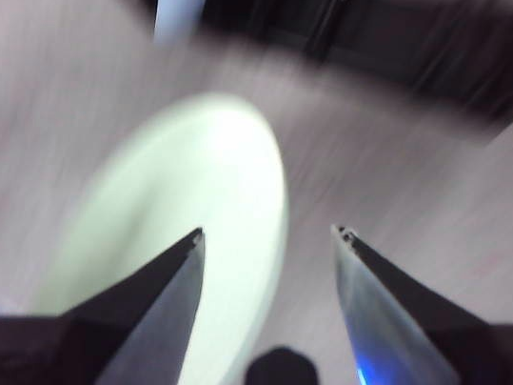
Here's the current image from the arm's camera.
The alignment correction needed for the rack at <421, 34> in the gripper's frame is 146 millimeters right and 29 millimeters up.
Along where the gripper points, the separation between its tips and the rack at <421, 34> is 330 millimeters.
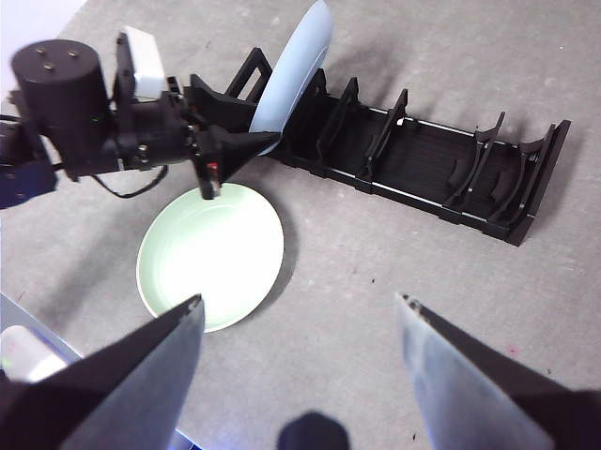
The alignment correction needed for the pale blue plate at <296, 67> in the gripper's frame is 11 millimeters left and 65 millimeters up.
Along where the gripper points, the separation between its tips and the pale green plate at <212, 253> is 392 millimeters.
